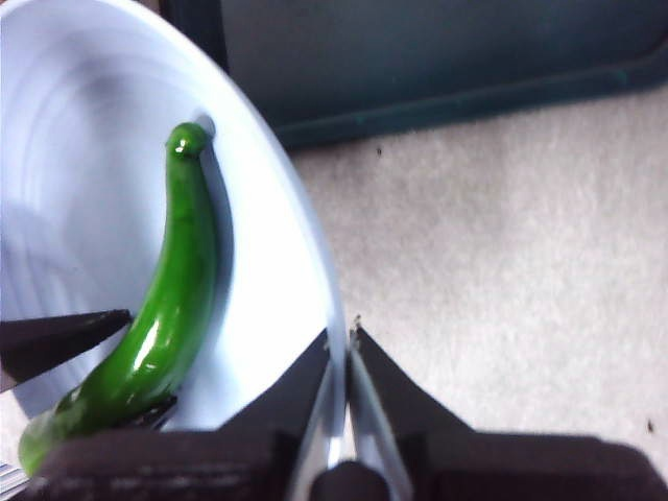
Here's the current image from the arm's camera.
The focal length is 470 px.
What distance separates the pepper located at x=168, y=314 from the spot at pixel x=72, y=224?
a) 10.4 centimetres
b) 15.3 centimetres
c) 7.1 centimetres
c
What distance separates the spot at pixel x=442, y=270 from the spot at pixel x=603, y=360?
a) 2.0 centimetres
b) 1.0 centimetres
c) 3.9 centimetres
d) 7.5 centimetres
d
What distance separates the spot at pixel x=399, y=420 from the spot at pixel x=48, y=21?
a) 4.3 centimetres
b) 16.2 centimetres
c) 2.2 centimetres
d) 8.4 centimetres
b
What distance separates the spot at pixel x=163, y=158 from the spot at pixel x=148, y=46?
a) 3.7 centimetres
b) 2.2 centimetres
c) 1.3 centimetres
a
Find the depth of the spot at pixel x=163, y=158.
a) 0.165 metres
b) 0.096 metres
a
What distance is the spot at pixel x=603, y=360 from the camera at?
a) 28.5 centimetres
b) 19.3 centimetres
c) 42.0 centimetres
b
